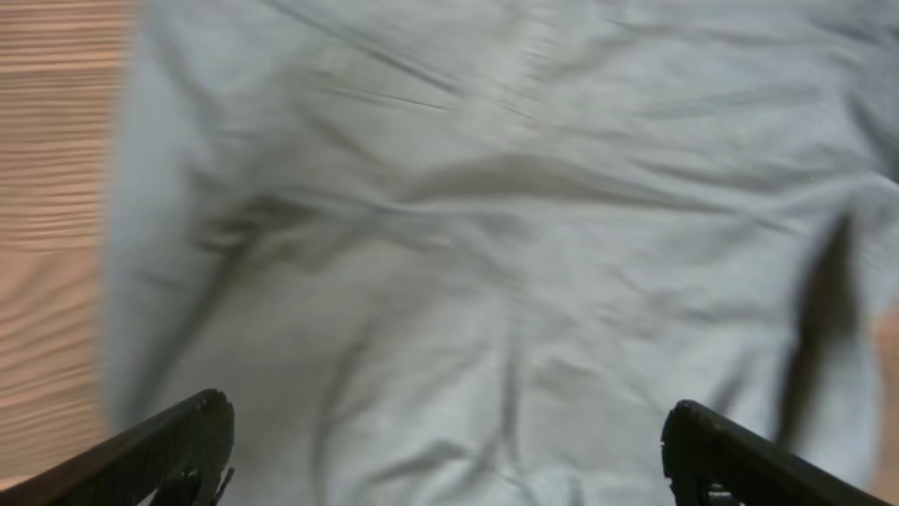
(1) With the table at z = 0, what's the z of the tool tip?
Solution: 183 millimetres
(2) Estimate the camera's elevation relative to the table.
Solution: 270 millimetres
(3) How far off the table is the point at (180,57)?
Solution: 0 millimetres
